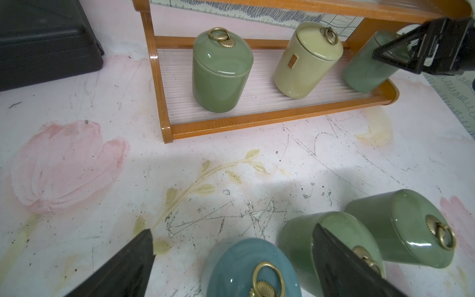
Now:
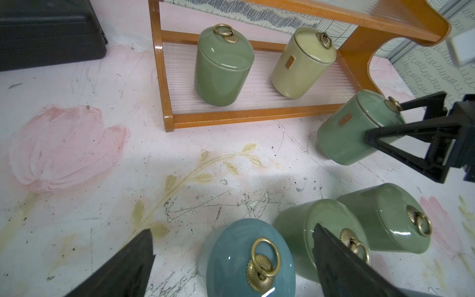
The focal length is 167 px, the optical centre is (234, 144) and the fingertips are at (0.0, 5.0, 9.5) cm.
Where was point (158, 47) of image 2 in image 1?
[153, 57]
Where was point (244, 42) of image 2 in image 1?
[241, 45]
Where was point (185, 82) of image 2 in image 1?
[184, 89]
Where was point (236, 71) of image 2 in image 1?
[234, 76]
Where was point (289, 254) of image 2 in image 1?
[294, 274]
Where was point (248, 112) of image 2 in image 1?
[250, 117]
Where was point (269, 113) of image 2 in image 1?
[272, 116]
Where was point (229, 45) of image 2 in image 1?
[226, 49]
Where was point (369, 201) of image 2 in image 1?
[383, 208]
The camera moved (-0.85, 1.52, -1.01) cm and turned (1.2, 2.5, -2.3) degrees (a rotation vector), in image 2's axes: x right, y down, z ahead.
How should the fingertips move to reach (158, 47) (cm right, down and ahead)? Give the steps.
In image 1: (153, 57)
Lens distortion: small
With the camera's turn undone = (153, 57) rotated by (-1.2, -2.5, 2.3) degrees = (148, 56)
Parallax in x = 148 − 158 = -10 px
Pixels from centre = 148 − 234 = -86 px
Depth = (focal length × move right − pixels from centre × move ahead) ÷ parallax = (167 × (-0.85) − (-86) × (-1.01)) ÷ (-10) = (-141.95 − 86.86) ÷ (-10) = -228.81 ÷ (-10) = 22.9 cm
Right of the camera ≈ -10.4 cm
Down from the camera ≈ -12.5 cm
From the fingertips = (right, down, depth) − fingertips = (-10.4, -12.5, 22.9) − (0.0, 5.0, 9.5) = (-10.4, -17.5, 13.4) cm
Is that point where the fingertips would close? no
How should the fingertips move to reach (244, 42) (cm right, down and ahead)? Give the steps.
In image 1: (241, 45)
Lens distortion: small
With the camera's turn undone = (241, 45) rotated by (-1.2, -2.5, 2.3) degrees = (238, 50)
Parallax in y = 50 − 42 = 8 px, too small to triangulate
Estimated depth ≈ 21.6 cm
Right of the camera ≈ 1.3 cm
Down from the camera ≈ -12.3 cm
From the fingertips = (right, down, depth) − fingertips = (1.3, -12.3, 21.6) − (0.0, 5.0, 9.5) = (1.3, -17.3, 12.1) cm
Is that point where the fingertips would close? no
